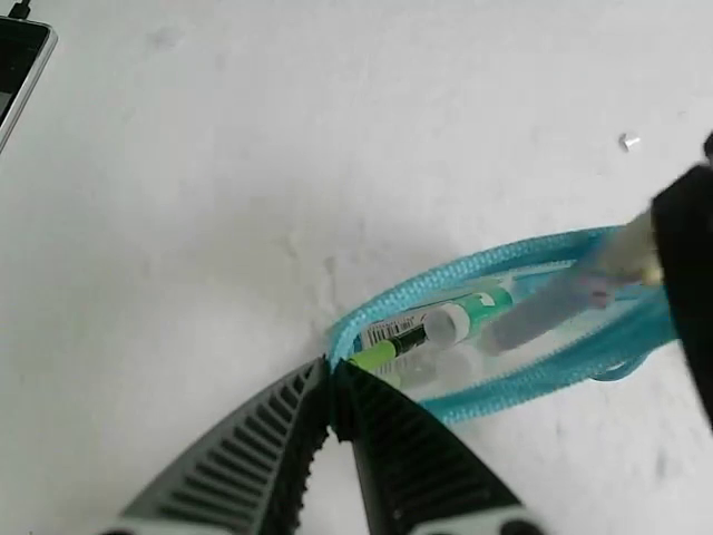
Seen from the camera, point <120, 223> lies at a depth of 34.5 cm.
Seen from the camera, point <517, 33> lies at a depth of 36.7 cm.
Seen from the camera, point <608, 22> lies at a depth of 36.7 cm.
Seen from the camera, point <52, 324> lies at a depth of 33.0 cm.
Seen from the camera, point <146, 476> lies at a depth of 30.5 cm.
